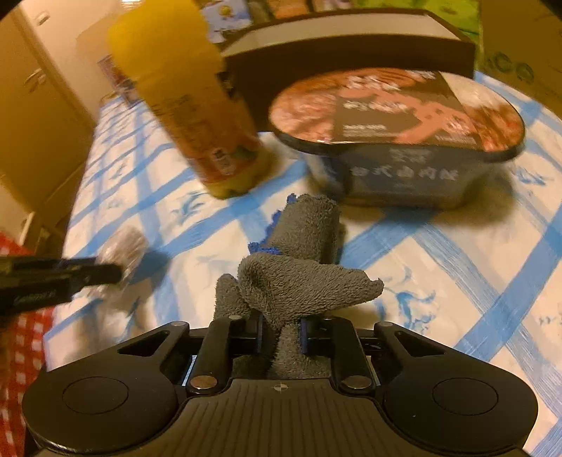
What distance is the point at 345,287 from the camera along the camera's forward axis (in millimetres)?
127

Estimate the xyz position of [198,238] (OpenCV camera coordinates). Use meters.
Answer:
(-0.085, -0.005, 0.260)

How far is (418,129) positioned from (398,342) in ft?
0.419

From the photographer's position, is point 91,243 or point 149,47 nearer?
point 149,47

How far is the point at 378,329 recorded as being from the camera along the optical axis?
0.095 meters

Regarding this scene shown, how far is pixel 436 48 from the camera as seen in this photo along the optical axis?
168 millimetres

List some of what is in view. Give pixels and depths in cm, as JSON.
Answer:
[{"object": "grey towel", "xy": [299, 281], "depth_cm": 13.2}]

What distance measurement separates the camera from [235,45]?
350 mm

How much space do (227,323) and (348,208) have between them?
161mm

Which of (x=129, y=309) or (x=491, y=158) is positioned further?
(x=129, y=309)

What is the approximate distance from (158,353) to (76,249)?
0.387 metres

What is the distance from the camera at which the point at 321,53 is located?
213mm

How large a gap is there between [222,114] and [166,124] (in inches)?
2.11

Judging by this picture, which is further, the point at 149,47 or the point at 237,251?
the point at 237,251

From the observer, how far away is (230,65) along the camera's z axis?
0.809 ft

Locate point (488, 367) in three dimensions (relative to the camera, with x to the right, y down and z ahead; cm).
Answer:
(6.4, 3.8, 5.5)

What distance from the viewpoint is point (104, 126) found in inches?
27.90

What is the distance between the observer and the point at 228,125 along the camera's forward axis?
8.85 inches
